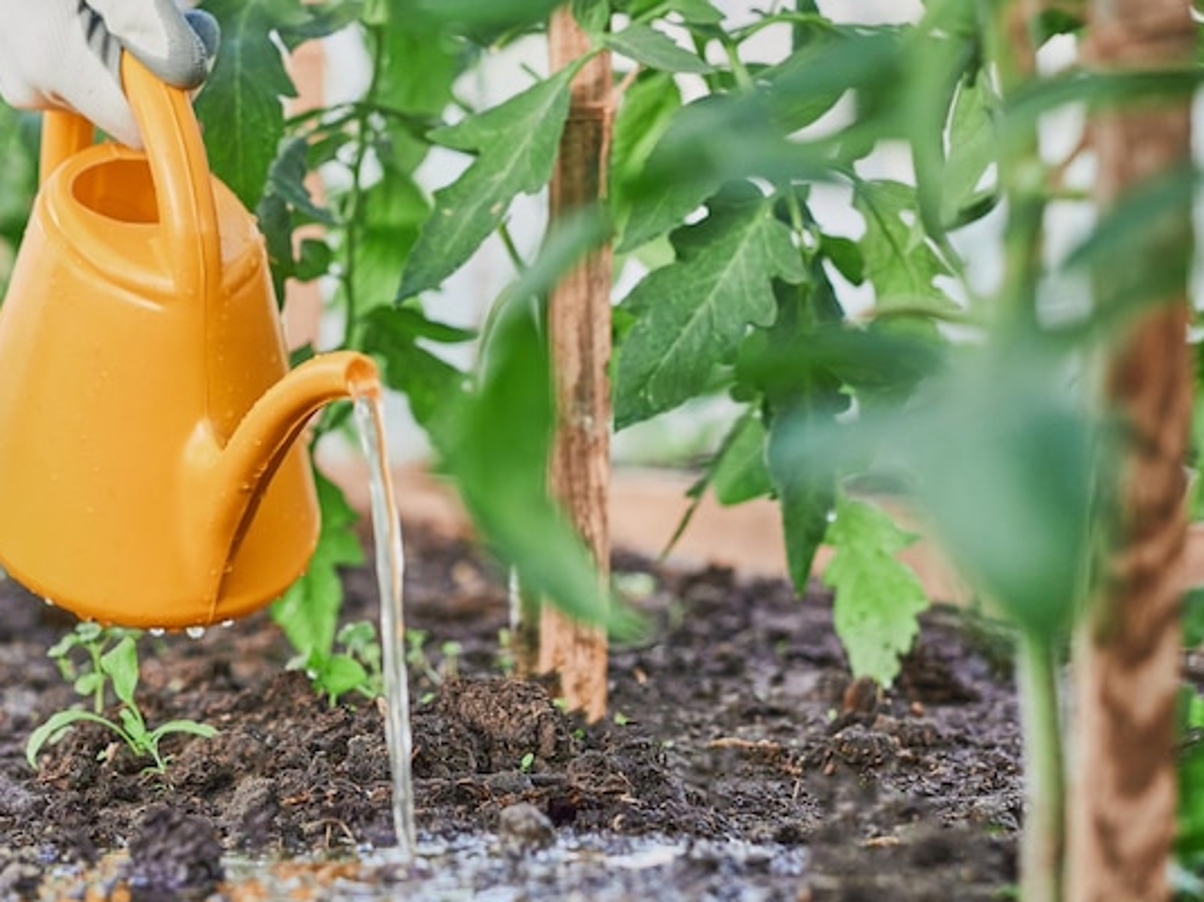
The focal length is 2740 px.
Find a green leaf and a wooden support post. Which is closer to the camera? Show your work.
Green leaf: pixel (520, 451), depth ≈ 88.6 cm
Wooden support post: pixel (579, 370), depth ≈ 148.0 cm
Compare the depths: 88.6 < 148.0
Answer: green leaf
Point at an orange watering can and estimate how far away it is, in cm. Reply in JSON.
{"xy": [142, 390], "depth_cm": 128.4}
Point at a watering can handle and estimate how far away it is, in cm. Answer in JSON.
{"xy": [165, 167], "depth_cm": 126.2}
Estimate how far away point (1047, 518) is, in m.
0.847
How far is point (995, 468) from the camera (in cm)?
85.6
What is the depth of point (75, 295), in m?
1.290
